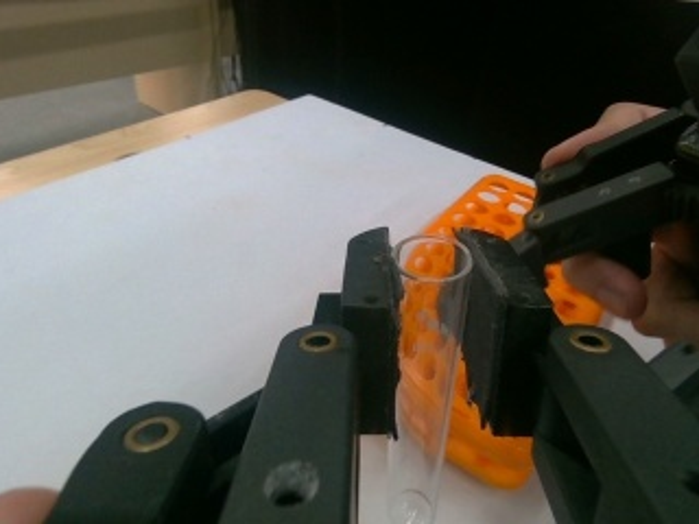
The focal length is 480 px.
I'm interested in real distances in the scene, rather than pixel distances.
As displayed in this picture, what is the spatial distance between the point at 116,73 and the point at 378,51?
3.006ft

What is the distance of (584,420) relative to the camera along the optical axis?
0.060 metres

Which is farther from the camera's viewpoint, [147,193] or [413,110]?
[413,110]

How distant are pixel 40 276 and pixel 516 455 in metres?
0.323

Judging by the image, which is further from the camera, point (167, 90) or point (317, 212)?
point (167, 90)

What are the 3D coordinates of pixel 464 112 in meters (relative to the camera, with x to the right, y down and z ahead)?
(0.291, -0.379, 1.185)

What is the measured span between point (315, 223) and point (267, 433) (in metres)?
0.359

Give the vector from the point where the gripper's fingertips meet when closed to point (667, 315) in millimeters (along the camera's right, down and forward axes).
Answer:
(105, 18, 62)

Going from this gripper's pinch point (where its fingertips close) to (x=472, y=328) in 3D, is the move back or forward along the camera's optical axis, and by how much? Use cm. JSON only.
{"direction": "back", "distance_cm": 2.1}

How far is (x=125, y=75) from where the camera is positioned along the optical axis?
1637 mm

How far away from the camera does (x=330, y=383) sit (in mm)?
66

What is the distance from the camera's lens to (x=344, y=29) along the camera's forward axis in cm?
134.0

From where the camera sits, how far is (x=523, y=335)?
7.8cm

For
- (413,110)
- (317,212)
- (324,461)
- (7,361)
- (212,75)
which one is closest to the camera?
(324,461)

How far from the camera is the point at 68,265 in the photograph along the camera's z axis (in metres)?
0.346

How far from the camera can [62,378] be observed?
273 mm

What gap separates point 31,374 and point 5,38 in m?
1.479

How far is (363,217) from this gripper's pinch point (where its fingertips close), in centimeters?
31.6

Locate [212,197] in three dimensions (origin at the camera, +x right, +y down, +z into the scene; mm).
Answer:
(-120, -57, 428)

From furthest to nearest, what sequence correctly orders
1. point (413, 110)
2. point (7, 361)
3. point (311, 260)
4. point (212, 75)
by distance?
point (212, 75), point (413, 110), point (311, 260), point (7, 361)

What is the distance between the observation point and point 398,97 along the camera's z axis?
1304mm

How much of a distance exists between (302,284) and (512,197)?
7.11 inches

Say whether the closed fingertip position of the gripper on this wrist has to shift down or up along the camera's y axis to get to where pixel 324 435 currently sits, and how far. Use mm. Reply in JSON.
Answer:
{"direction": "down", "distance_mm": 19}

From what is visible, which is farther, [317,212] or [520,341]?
[317,212]

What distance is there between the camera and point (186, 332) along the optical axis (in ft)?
1.004

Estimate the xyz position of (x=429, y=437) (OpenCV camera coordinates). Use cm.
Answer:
(1.9, 4.1, 10.9)

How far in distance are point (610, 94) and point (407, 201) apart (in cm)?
75.6
